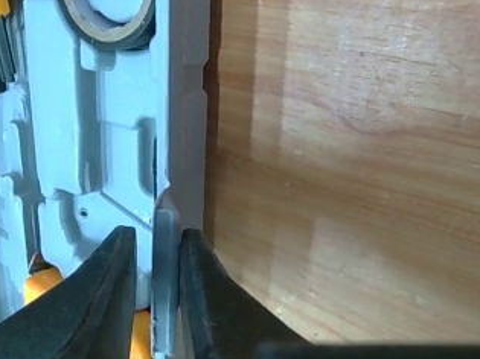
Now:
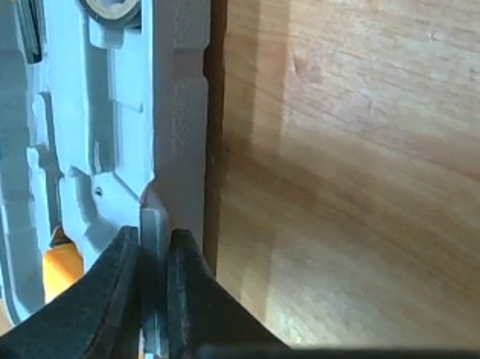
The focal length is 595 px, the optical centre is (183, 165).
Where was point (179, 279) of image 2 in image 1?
on the gripper
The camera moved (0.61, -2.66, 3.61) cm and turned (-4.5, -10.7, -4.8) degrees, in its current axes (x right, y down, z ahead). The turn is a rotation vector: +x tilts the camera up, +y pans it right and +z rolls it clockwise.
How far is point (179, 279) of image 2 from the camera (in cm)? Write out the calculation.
Same point in image 1: it moves with the camera, so can't triangulate
Depth by eye: about 10.7 cm
